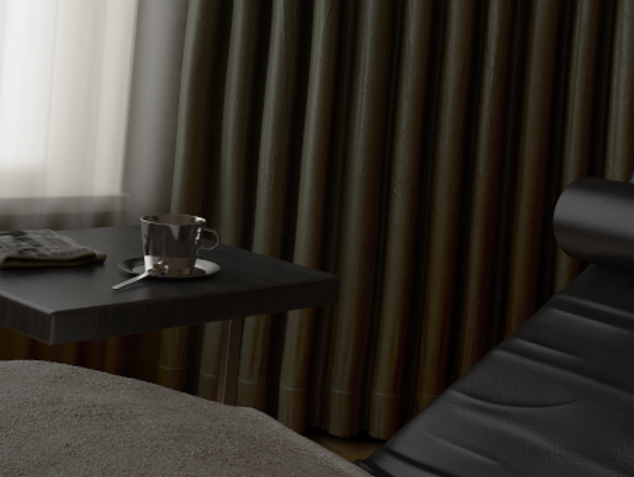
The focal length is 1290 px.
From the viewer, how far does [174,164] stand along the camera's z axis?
3050 millimetres

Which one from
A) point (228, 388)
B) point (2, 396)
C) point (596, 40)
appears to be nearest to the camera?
point (2, 396)

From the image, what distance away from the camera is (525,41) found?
283 cm

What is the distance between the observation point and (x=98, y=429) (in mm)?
1331

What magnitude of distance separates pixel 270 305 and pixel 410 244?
0.90 meters

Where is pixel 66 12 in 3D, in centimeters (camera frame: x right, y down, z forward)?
(-55, -49, 286)

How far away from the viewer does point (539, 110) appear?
281 centimetres

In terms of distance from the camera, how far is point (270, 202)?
2890 millimetres

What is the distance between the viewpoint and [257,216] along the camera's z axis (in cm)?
293

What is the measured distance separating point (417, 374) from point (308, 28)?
80 centimetres

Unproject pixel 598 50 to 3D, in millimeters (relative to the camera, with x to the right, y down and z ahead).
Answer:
(619, -408, 2790)

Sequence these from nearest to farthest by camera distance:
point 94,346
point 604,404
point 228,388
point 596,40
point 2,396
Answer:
point 2,396
point 604,404
point 228,388
point 596,40
point 94,346

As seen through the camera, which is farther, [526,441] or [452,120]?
[452,120]

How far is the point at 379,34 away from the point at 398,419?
839 millimetres

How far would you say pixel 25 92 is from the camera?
2850 millimetres

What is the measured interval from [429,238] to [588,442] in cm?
121

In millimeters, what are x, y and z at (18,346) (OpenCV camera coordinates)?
(-624, 216, 2922)

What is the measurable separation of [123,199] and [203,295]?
1113 millimetres

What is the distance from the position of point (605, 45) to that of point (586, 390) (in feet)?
4.08

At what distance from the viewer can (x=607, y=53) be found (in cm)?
283

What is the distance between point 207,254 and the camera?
2196 millimetres

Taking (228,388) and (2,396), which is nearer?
(2,396)
